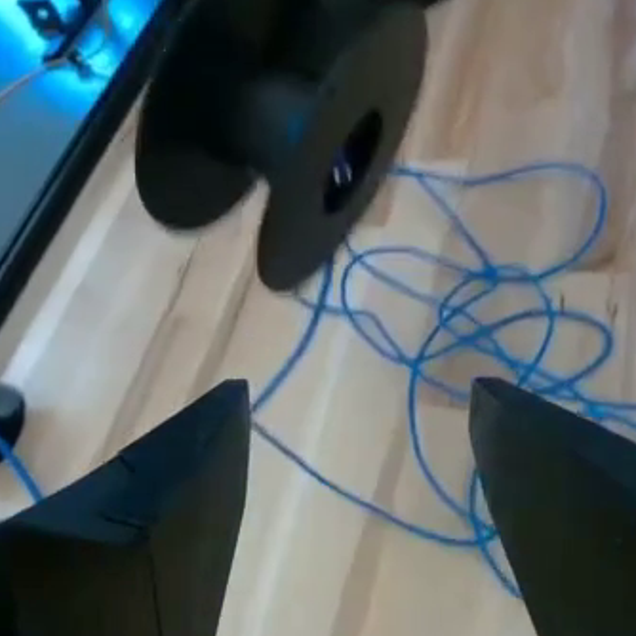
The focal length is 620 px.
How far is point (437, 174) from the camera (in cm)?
37.9
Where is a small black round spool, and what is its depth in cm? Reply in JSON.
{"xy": [284, 128], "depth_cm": 12.5}
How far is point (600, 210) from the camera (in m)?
0.321
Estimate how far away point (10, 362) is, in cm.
42.8
